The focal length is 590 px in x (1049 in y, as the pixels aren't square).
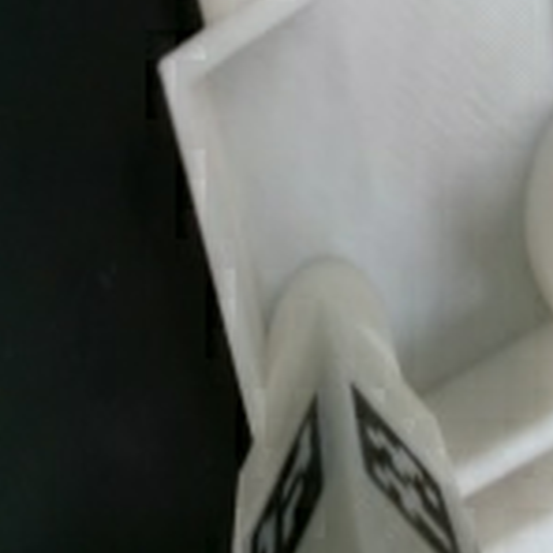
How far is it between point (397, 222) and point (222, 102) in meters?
0.046

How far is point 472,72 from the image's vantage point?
139mm

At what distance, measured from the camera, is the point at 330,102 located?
14.1 cm

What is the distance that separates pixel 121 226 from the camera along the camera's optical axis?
0.486ft

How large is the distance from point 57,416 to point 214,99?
6.3 centimetres

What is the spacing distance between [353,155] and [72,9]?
68mm

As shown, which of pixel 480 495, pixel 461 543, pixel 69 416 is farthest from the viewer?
pixel 69 416

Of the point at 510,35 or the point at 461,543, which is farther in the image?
the point at 510,35

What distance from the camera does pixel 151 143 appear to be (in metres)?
0.145

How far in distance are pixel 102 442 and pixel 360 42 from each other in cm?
8.8

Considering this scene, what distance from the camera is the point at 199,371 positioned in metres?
0.154

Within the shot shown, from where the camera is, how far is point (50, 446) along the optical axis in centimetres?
15.8

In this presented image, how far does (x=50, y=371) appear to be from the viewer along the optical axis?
0.154 metres

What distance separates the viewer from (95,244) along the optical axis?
149 mm

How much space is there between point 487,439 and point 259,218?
0.061 metres

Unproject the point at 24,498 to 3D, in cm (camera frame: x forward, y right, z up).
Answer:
(16.0, -6.7, -3.4)

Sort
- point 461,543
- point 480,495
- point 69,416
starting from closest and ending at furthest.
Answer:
point 461,543 < point 480,495 < point 69,416

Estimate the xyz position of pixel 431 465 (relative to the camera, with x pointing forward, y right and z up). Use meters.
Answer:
(0.104, 0.028, -0.019)

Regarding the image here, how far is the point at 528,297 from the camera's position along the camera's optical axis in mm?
147

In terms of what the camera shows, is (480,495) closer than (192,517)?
Yes

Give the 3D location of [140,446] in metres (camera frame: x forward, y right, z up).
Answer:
(0.157, -0.036, -0.025)

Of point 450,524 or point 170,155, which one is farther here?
point 170,155

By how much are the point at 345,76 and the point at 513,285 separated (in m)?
0.052
